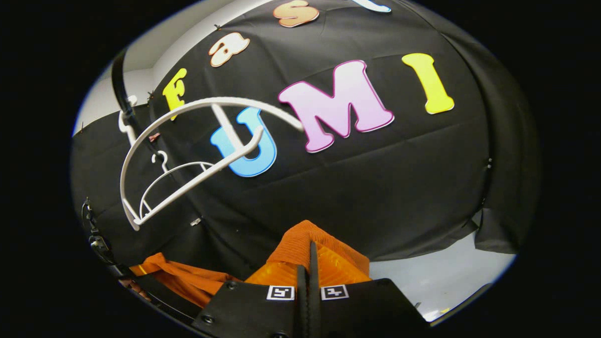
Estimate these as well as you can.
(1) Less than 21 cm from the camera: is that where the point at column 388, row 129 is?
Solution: No
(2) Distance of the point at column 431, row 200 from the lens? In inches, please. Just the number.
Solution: 22.6
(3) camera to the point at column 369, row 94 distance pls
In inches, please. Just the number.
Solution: 18.4
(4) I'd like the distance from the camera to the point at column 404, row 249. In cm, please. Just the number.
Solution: 75.0
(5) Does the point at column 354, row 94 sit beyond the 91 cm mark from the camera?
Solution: No
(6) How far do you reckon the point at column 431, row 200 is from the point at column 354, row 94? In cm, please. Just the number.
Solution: 66.1
